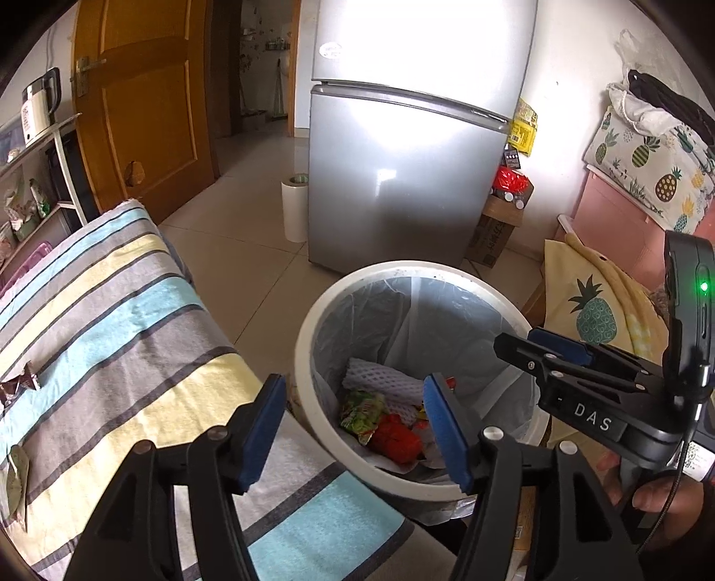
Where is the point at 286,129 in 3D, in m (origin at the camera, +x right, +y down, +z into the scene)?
(-0.701, -1.871, 2.393)

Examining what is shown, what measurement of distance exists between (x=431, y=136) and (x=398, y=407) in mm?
555

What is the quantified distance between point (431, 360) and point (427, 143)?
0.48 metres

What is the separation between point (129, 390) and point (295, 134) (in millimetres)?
2653

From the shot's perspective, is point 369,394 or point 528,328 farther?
point 369,394

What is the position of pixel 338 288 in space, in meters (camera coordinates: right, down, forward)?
(-0.014, -0.018, 0.268)

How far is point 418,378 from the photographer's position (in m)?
0.37

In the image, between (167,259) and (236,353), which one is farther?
(167,259)

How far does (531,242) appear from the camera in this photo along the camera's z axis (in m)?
1.11

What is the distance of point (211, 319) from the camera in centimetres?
19.0

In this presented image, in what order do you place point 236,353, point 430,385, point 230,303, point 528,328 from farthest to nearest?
point 230,303 → point 528,328 → point 236,353 → point 430,385

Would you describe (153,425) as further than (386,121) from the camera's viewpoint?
No

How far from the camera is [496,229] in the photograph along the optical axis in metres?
0.94

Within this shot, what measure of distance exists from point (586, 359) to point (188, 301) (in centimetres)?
30.4

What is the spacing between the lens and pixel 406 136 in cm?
53.1

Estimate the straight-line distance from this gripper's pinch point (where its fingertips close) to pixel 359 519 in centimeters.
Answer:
7.4

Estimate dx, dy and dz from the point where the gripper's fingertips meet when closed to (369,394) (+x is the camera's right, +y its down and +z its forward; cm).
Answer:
(2.0, 7.2, 19.4)

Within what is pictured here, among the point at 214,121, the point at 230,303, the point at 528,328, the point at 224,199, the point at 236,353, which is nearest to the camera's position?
the point at 236,353

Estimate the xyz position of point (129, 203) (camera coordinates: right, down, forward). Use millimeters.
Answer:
(-342, -159, 293)

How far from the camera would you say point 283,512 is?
104 mm

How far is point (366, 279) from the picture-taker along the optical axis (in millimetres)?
284

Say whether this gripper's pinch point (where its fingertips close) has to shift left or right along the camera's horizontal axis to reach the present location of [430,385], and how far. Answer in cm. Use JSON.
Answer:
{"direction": "right", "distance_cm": 3.1}

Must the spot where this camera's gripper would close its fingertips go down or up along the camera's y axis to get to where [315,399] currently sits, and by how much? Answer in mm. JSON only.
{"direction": "down", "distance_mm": 32}

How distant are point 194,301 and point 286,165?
1.78 metres

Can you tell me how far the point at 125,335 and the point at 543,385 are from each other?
27.8 cm

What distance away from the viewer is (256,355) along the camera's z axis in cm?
72.4

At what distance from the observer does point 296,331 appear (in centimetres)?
78.4
